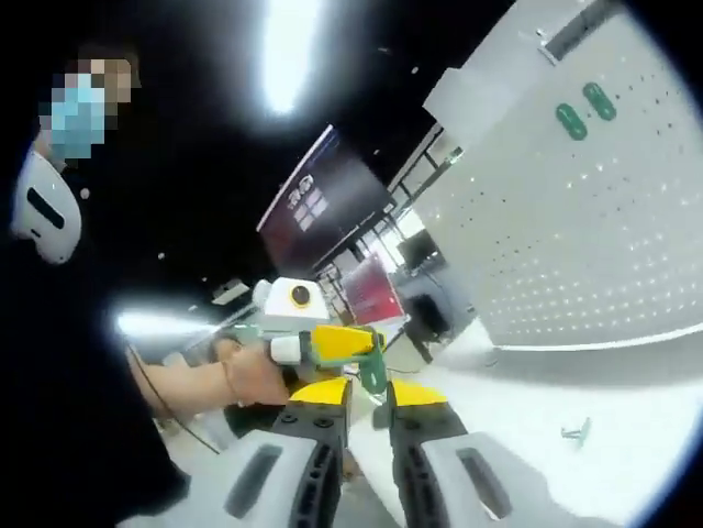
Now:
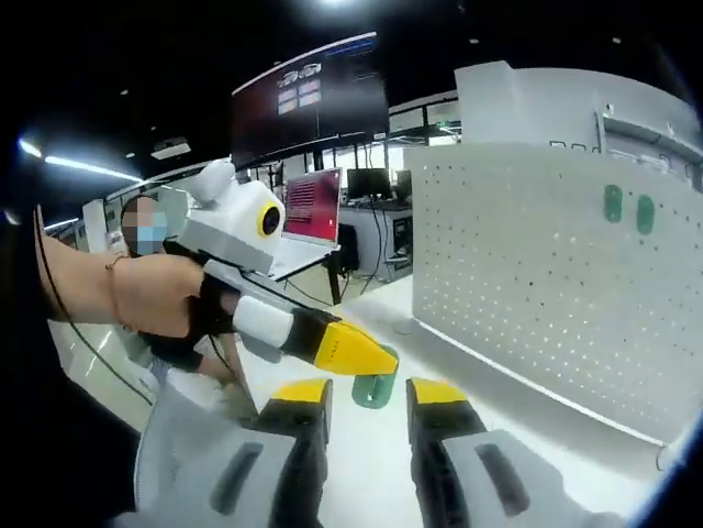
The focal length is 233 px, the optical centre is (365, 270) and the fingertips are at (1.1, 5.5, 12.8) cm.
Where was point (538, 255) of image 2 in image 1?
[568, 215]
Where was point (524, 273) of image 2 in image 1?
[566, 242]
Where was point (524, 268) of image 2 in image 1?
[563, 237]
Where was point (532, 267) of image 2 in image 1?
[569, 231]
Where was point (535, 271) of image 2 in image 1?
[573, 232]
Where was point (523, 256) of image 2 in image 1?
[556, 227]
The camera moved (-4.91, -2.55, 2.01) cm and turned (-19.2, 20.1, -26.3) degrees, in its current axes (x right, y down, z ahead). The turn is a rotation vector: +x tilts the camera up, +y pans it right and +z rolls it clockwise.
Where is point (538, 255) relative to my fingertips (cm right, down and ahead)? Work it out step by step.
Same point in image 1: (568, 215)
Lens distortion: too large to triangulate
Depth by eye ~ 25.4 cm
Right of the camera ~ 23.7 cm
Down from the camera ~ -2.0 cm
From the fingertips = (right, down, depth) - fingertips = (23.7, -2.0, 25.4) - (1.1, 5.5, 12.8) = (22.6, -7.5, 12.6) cm
Would closing now pinch that exact spot? no
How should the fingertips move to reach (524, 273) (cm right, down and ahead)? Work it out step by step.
Same point in image 1: (566, 242)
Lens distortion: too large to triangulate
Depth by eye ~ 27.9 cm
Right of the camera ~ 22.8 cm
Down from the camera ~ 0.5 cm
From the fingertips = (right, down, depth) - fingertips = (22.8, 0.5, 27.9) - (1.1, 5.5, 12.8) = (21.7, -5.0, 15.1) cm
Would closing now pinch that exact spot? no
